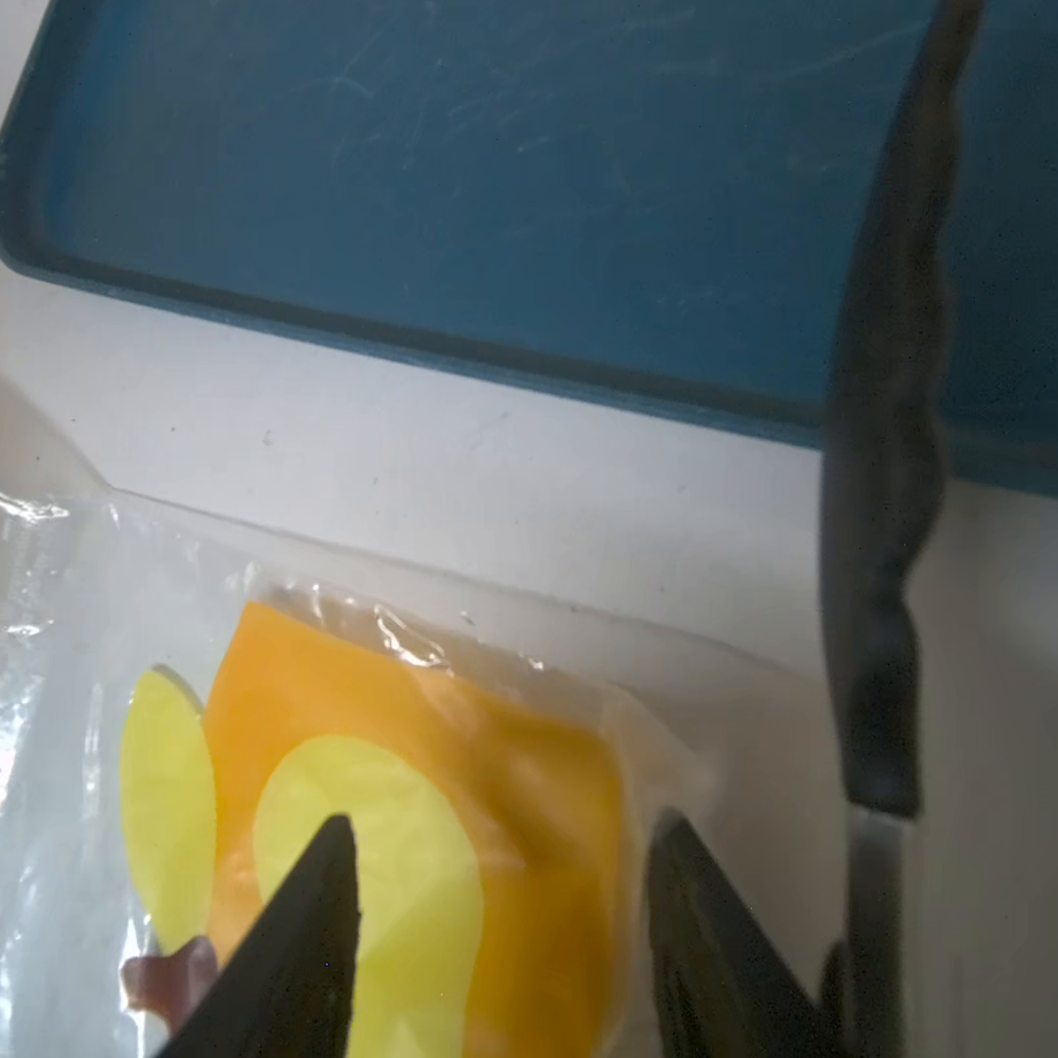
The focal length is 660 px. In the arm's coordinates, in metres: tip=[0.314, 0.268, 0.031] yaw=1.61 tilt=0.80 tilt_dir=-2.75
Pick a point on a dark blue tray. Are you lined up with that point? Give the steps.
Dark blue tray: at (500, 142)
Where the gripper would land, going straight down: (528, 831)
Gap right in the image ~ -0.003 m
Gap up in the image ~ 0.125 m
Image right, in the arm's axes = (cos(yaw), sin(yaw)) = (cos(1.61), sin(1.61)) = (-0.039, 0.999)
Image up, in the arm's axes = (-sin(yaw), cos(yaw)) = (-0.999, -0.039)
Move = gap right * image right + gap up * image up = -0.003 * (-0.039, 0.999) + 0.125 * (-0.999, -0.039) = (-0.125, -0.008) m
Goal = tip + move = (0.314, 0.268) + (-0.125, -0.008) = (0.189, 0.260) m
Length of the move = sqrt((-0.125)**2 + (-0.008)**2) = 0.125 m
Lined up (within 0.02 m)? 0.125 >= 0.02, so no
